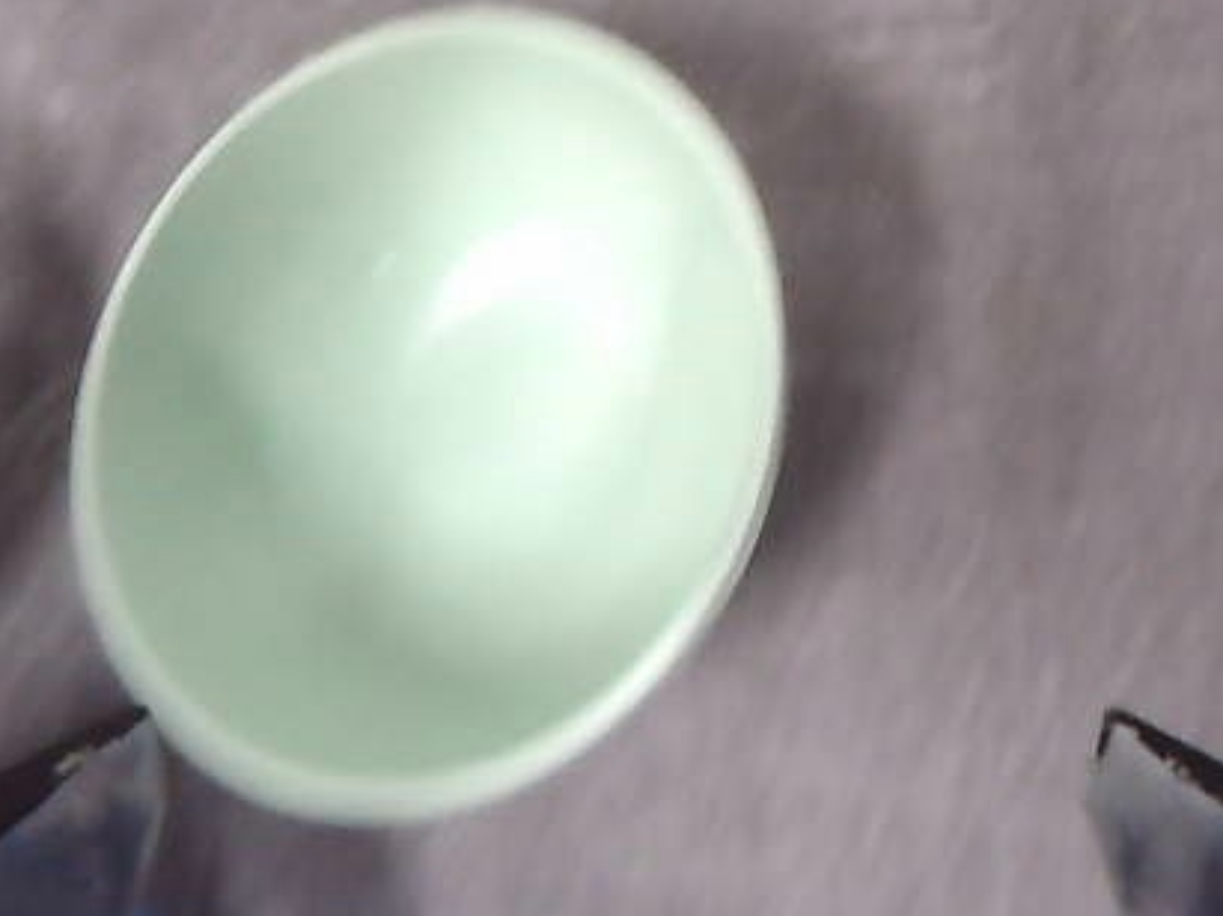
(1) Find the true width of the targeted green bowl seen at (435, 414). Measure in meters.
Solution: 0.139 meters.
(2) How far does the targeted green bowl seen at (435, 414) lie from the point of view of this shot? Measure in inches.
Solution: 11.3 inches.
